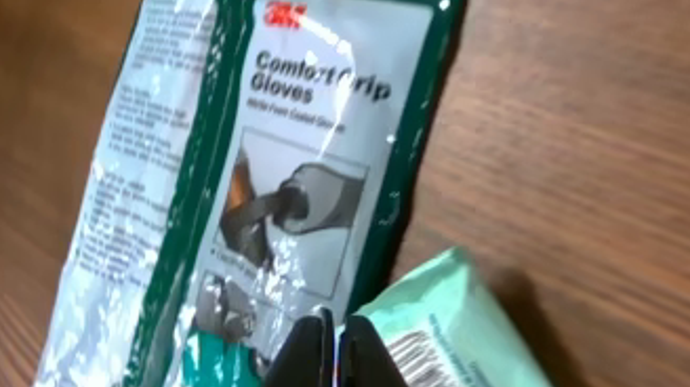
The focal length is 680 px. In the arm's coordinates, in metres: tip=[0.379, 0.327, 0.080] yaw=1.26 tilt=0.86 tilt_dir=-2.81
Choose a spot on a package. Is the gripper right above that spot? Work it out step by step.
Package: pixel (301, 11)
Spot straight below the gripper: (545, 308)
Gap right in the image ≈ -0.069 m
Gap up in the image ≈ 0.087 m
Image right, in the arm's axes = (cos(yaw), sin(yaw)) = (cos(1.26), sin(1.26)) = (0.306, 0.952)
Image up, in the arm's axes = (-sin(yaw), cos(yaw)) = (-0.952, 0.306)
Move = gap right × image right + gap up × image up = -0.069 × (0.306, 0.952) + 0.087 × (-0.952, 0.306) = (-0.104, -0.039) m
Goal = tip + move = (0.379, 0.327) + (-0.104, -0.039) = (0.275, 0.288) m
Length of the move = √((-0.104)² + (-0.039)²) = 0.111 m
Lined up (within 0.02 m)? 0.111 ≥ 0.02, so no
